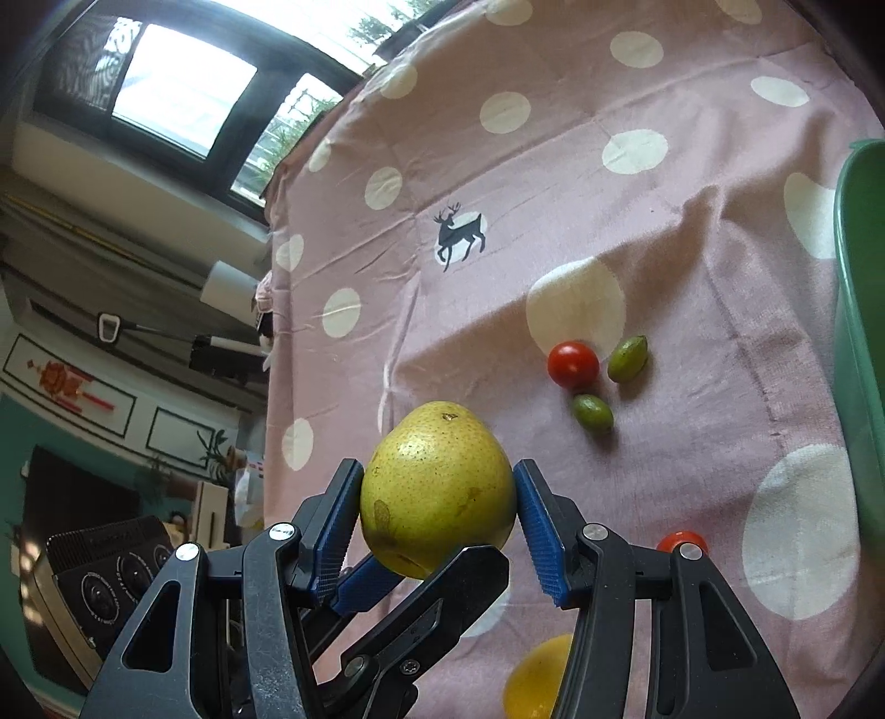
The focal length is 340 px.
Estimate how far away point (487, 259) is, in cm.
28.3
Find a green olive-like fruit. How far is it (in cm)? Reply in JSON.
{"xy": [628, 360], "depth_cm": 16.3}
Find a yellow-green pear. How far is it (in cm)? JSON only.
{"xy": [437, 493], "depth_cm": 9.1}
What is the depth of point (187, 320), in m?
1.205
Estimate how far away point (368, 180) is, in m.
0.431
